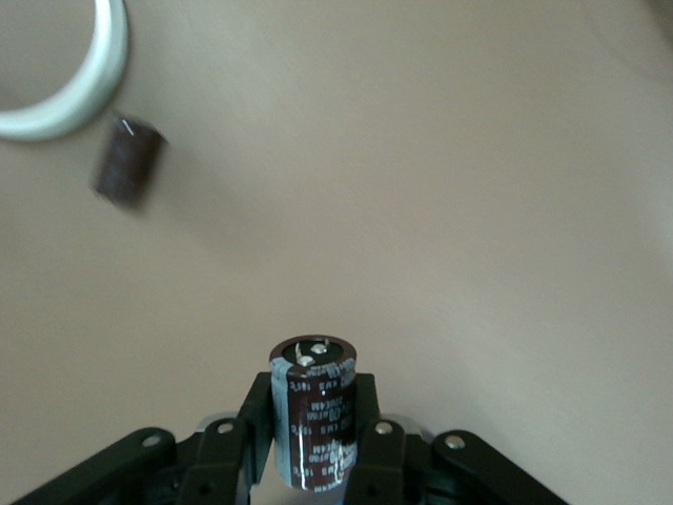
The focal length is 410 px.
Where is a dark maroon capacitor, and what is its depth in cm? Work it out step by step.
Position in the image: (134, 146)
Opposite edges: (116, 203), (141, 121)
Size in the image = √((141 - 116)² + (203 - 121)²) = 86 px
Physical size ≈ 6.4 cm
Depth = focal length · physical size / size in the image = 410 · 6.4 / 86 = 30.5 cm
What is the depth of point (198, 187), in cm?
32.2
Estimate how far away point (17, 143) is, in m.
0.314
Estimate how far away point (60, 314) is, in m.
0.329
